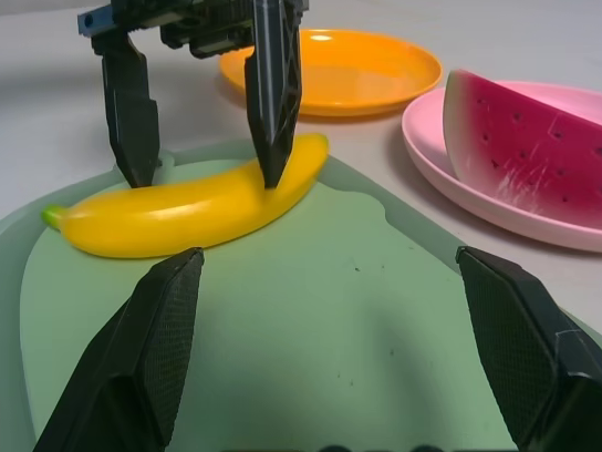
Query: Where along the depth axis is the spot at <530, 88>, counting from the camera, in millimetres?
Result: Close to 339 millimetres.
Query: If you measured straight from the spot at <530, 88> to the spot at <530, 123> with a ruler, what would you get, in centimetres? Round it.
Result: Best guess: 15 centimetres.
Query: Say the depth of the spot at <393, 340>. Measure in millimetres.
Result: It's 185 millimetres away.
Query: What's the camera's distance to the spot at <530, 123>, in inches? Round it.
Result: Maybe 9 inches.
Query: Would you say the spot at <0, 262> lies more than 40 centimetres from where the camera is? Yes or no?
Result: no
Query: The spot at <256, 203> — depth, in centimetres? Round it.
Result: Maybe 23 centimetres.
